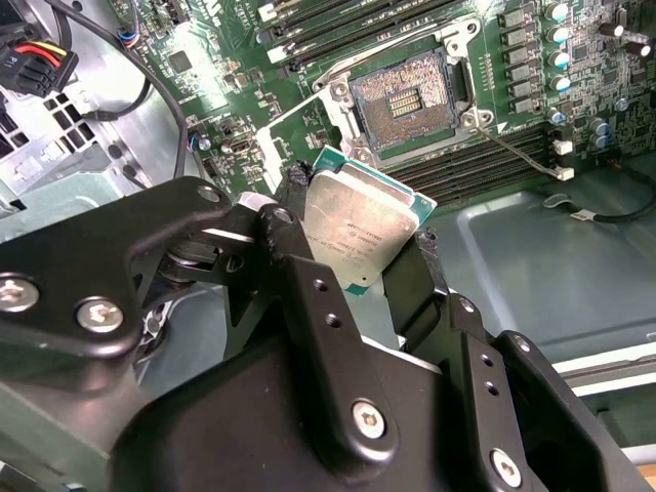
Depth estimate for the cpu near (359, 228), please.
14.4 cm

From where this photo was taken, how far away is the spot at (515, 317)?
21.9 cm

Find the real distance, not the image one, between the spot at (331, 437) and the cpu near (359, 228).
9.1 cm

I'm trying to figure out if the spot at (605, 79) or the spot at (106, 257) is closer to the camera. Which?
the spot at (106, 257)

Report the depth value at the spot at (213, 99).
26.0 cm

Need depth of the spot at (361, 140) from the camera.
26.9 cm

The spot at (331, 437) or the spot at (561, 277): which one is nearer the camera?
the spot at (331, 437)

